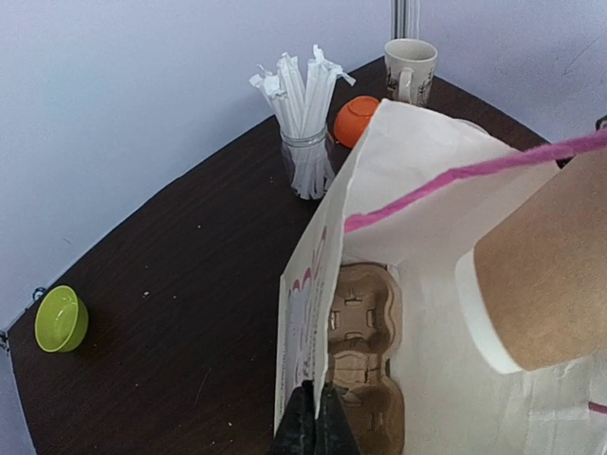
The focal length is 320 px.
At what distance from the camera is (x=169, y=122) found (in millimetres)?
500

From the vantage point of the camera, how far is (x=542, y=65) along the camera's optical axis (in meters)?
0.454

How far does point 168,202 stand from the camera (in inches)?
21.08

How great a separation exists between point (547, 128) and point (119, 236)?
894 millimetres

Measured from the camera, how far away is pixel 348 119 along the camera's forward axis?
20.46 inches

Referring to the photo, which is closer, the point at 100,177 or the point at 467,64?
the point at 100,177

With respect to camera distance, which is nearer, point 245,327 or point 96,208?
point 245,327

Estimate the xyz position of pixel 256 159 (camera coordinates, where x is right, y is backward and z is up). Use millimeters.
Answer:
(-101, -557, 139)

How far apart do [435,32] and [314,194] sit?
20.95 inches

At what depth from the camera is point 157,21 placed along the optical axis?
1.207 ft

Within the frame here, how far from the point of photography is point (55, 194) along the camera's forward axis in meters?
0.420

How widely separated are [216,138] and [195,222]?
0.189 meters

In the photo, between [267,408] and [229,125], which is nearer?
[267,408]

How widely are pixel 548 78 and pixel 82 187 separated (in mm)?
902

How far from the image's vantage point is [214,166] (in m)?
0.564

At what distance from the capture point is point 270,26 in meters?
0.494

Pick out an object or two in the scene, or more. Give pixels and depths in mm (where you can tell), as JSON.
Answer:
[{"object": "cream mug", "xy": [410, 64], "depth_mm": 446}, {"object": "cardboard cup carrier", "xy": [365, 351]}, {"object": "green bowl", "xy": [60, 319], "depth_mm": 420}, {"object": "orange bowl", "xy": [355, 119], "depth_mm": 513}]

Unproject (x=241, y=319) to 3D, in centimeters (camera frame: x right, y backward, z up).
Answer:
(-9.5, -40.8, -11.0)
